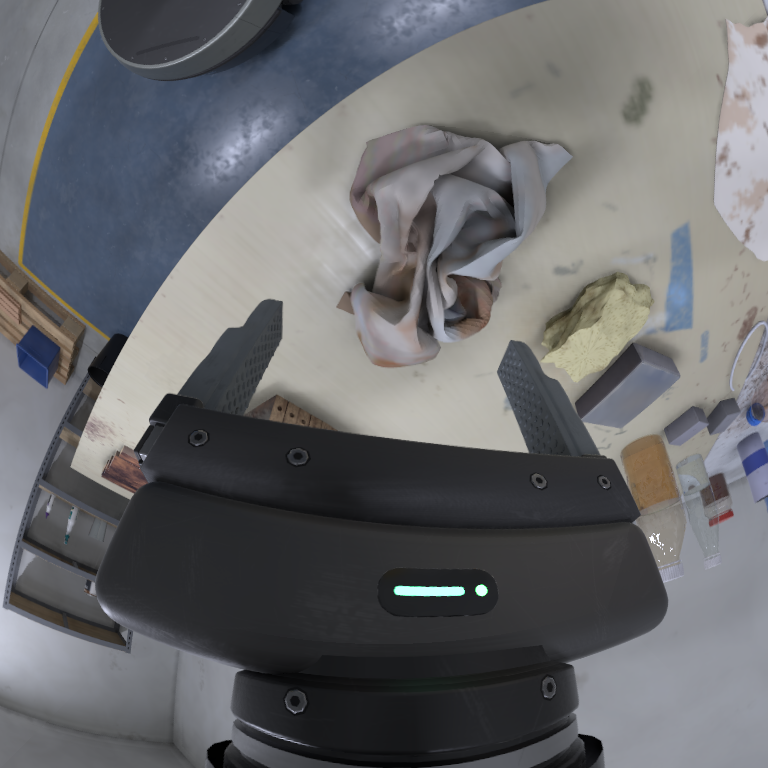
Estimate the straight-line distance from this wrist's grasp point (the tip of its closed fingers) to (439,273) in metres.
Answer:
0.04

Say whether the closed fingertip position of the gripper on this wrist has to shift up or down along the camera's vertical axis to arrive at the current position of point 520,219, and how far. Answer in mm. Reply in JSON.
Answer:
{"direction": "up", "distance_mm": 54}

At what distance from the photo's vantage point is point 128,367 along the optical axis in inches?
12.35

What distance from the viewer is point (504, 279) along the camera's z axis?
8.17 inches

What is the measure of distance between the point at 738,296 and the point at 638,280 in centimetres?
13.7

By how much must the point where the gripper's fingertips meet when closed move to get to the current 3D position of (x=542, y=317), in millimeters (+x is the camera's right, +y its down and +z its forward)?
(115, -29, 79)

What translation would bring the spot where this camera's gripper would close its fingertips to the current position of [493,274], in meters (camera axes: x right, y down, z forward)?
(0.052, -0.036, 0.012)

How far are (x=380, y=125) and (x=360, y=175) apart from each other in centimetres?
3.1

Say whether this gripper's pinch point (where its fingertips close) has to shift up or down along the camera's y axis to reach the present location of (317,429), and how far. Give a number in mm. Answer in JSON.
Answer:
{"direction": "down", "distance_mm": 31}

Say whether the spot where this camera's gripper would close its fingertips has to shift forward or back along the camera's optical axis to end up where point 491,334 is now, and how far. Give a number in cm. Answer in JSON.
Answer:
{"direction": "forward", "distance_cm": 9.8}

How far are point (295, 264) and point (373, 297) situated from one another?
62 mm

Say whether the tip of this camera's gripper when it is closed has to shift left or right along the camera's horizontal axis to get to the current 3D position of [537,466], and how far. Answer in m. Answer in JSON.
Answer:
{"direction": "right", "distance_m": 0.029}

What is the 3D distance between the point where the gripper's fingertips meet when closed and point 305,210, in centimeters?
10.2

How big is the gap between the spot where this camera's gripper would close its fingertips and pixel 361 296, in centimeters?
6.5

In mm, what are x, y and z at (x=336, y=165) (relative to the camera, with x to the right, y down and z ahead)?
(-26, -121, 155)

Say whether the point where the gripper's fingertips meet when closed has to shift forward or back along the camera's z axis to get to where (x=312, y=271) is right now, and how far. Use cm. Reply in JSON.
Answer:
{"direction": "forward", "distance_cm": 6.3}

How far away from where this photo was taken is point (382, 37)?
20.70 inches

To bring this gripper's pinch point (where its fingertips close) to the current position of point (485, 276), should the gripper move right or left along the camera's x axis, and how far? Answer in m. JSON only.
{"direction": "right", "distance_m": 0.045}

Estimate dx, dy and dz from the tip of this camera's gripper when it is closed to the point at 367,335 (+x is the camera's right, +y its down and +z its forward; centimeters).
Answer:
(-1.7, -1.1, 7.0)

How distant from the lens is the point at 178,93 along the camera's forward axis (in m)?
0.60
